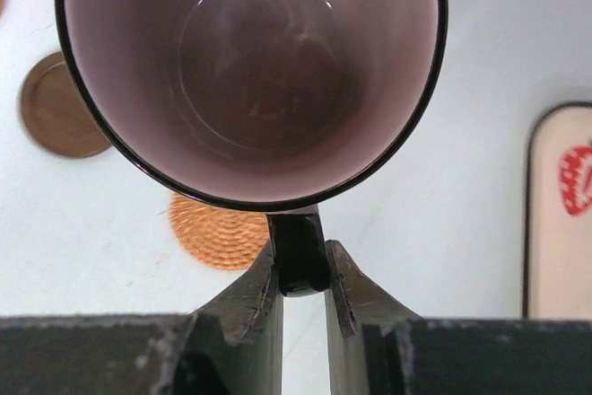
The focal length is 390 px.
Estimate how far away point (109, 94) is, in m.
0.099
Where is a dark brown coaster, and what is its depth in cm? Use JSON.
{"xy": [60, 125], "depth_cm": 31.2}
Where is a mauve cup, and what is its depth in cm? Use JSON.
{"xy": [256, 86], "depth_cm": 16.0}
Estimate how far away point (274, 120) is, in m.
0.162
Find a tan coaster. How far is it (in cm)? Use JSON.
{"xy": [222, 234], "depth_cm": 30.9}
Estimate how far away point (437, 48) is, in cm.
9.6
